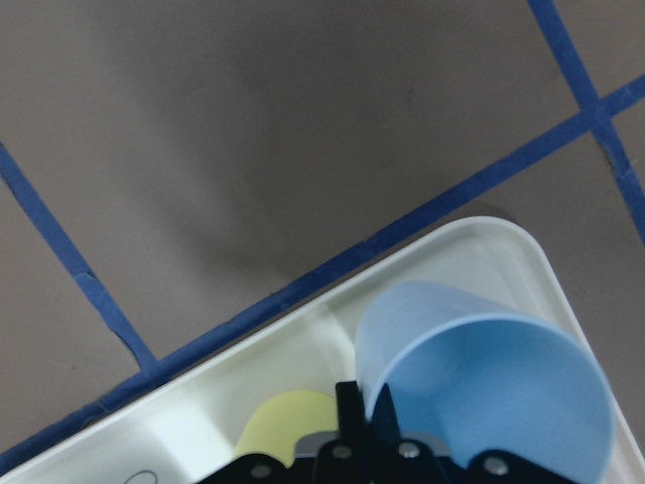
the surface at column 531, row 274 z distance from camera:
22.0cm
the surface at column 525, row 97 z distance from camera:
21.1cm
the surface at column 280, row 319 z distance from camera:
22.0cm
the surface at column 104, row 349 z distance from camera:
22.2cm
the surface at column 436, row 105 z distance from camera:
21.0cm
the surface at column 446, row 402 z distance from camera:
20.8cm
